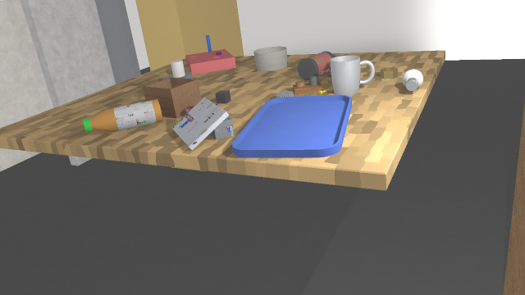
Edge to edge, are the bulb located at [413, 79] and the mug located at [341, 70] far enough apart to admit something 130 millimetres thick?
no

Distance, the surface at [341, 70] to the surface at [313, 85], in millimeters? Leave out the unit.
105

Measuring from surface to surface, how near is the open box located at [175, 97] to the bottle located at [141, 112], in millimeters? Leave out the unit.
10

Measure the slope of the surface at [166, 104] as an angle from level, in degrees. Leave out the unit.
90

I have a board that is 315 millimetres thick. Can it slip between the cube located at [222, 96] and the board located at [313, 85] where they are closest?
no

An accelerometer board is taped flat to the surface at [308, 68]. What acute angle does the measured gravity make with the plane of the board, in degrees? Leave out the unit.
0

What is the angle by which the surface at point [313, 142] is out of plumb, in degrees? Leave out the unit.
90

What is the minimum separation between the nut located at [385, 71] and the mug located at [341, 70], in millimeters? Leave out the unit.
93

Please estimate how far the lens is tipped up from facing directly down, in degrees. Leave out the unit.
68

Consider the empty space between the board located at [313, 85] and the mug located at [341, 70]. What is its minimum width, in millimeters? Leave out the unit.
29

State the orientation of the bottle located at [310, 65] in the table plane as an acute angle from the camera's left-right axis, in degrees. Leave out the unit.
50

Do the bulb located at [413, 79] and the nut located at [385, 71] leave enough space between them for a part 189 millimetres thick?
no

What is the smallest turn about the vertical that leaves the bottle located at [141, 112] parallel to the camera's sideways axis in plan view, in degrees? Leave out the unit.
21

